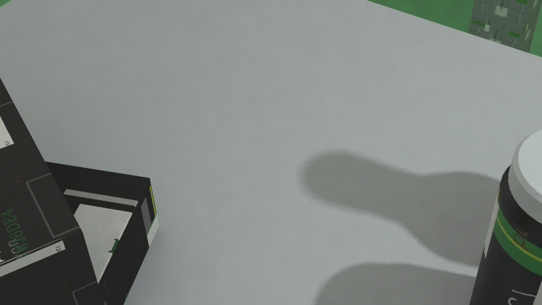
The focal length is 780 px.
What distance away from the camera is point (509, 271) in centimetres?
36.4

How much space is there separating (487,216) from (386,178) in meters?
0.069

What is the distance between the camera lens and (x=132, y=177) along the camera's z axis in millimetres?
462

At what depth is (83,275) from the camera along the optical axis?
356 mm

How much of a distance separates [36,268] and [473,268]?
0.254 metres

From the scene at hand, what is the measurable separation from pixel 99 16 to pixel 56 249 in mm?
369

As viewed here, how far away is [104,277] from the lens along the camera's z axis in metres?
0.415

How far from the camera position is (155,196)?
1.681ft

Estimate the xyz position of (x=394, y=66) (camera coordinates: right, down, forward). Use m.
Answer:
(0.095, -0.066, 0.605)

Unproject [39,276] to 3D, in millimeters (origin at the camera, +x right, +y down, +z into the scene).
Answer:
(-101, 54, 342)

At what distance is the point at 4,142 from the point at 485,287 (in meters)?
0.247

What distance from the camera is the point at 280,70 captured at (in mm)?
605

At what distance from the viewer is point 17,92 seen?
59.4 centimetres

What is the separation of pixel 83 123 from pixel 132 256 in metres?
0.151

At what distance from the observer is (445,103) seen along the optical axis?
57.1cm

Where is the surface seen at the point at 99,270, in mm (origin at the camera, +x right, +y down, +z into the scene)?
(-91, 62, 413)

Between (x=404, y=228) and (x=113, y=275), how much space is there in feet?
0.592

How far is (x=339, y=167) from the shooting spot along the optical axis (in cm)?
52.7
